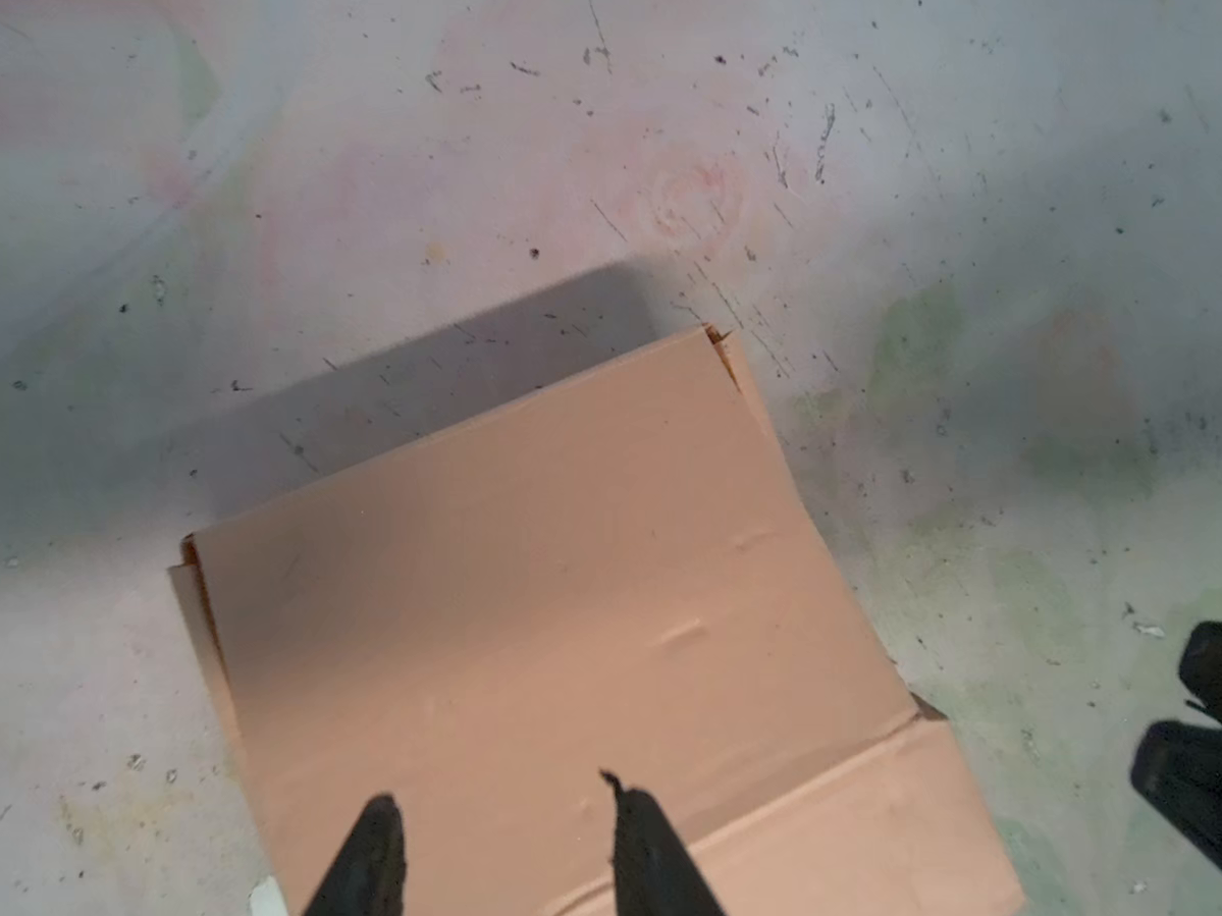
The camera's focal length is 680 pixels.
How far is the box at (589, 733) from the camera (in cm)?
15.0
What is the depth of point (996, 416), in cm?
23.8
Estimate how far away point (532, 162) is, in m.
0.228
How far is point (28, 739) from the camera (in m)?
0.194
